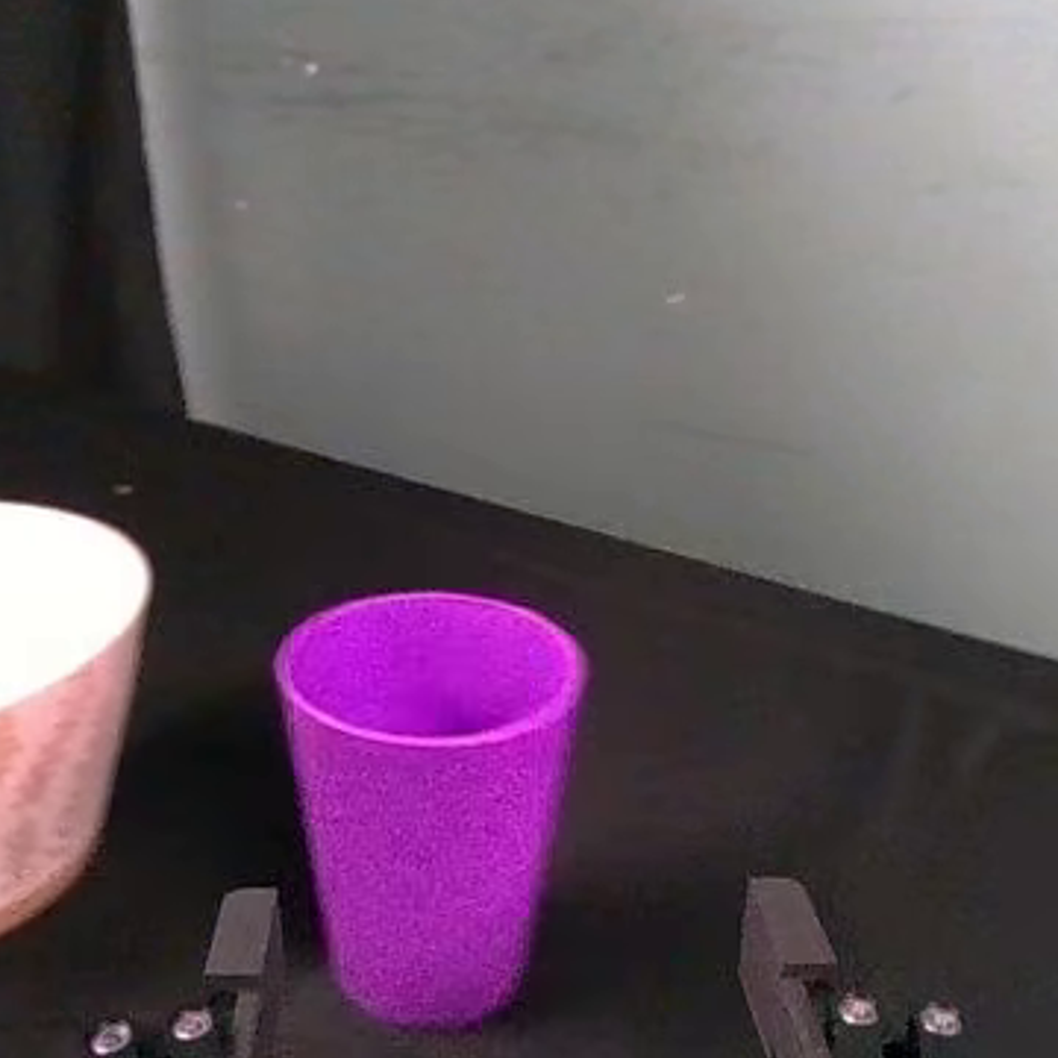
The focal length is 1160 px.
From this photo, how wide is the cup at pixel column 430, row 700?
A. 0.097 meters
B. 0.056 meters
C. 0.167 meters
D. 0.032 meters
B.
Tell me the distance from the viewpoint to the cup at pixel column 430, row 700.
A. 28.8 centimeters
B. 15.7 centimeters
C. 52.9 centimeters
A.
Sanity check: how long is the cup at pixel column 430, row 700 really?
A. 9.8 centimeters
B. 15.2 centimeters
A.
